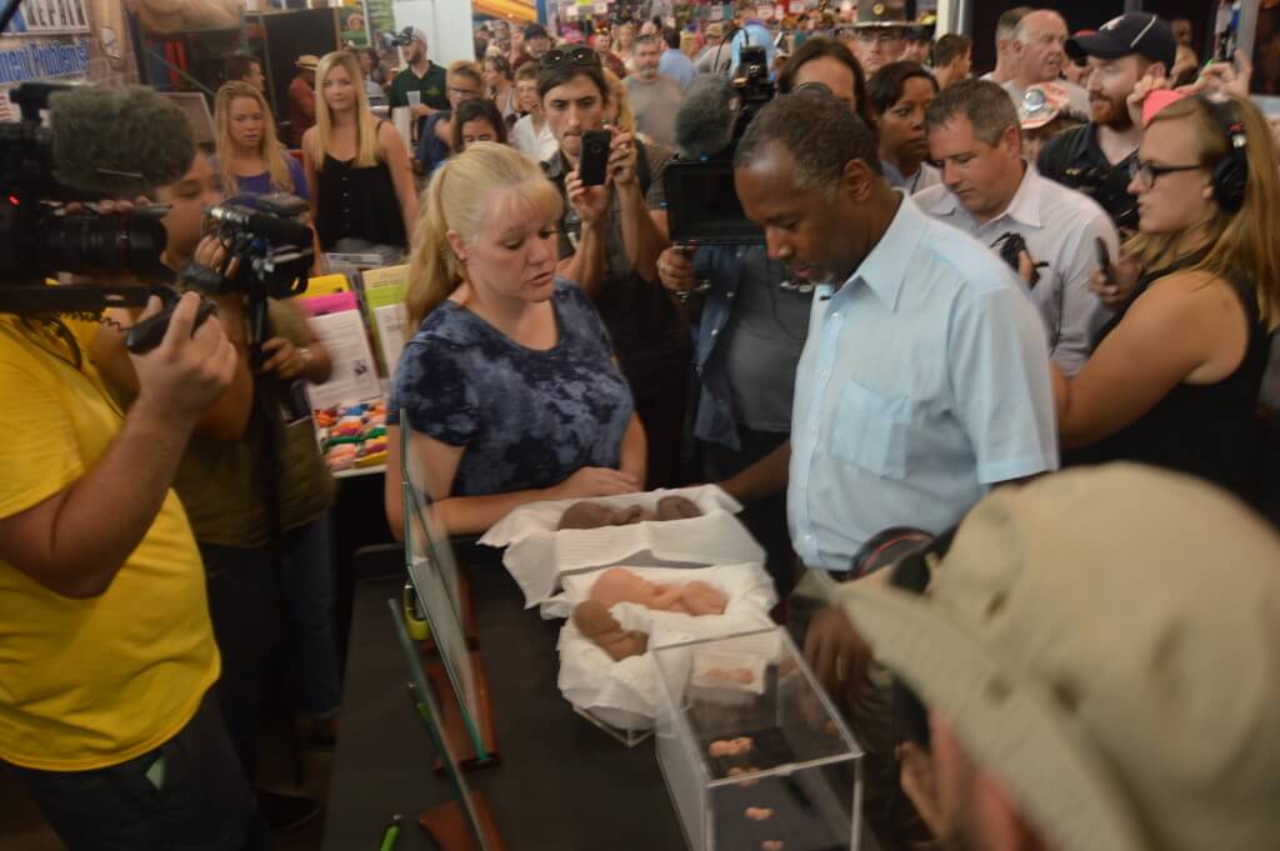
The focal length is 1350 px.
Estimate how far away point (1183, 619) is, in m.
0.947
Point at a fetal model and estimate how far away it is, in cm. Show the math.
Pixel: (626, 515)
Endpoints: (561, 519), (699, 509)
Apparent size = √((699 − 561)² + (519 − 509)²) = 138 px
True size ≈ 18.9 cm
Depth = focal length × true size ÷ apparent size = 1350 × 18.9 ÷ 138 = 184.9 cm
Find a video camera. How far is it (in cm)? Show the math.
Pixel: (714, 155)
Endpoints: (696, 245), (743, 48)
Apparent size = √((743 − 696)² + (245 − 48)²) = 203 px
True size ≈ 36.9 cm
Depth = focal length × true size ÷ apparent size = 1350 × 36.9 ÷ 203 = 245.4 cm
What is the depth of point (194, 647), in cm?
173.0
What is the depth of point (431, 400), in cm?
200.6
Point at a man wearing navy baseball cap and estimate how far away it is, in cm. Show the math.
Pixel: (1109, 111)
Endpoints: (1088, 194), (1136, 11)
Apparent size = √((1136 − 1088)² + (194 − 11)²) = 189 px
True size ≈ 43.3 cm
Depth = focal length × true size ÷ apparent size = 1350 × 43.3 ÷ 189 = 309.3 cm
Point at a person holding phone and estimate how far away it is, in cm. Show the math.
Pixel: (619, 248)
Endpoints: (569, 51), (680, 477)
Apparent size = √((680 − 569)² + (477 − 51)²) = 440 px
True size ≈ 92.1 cm
Depth = focal length × true size ÷ apparent size = 1350 × 92.1 ÷ 440 = 282.6 cm
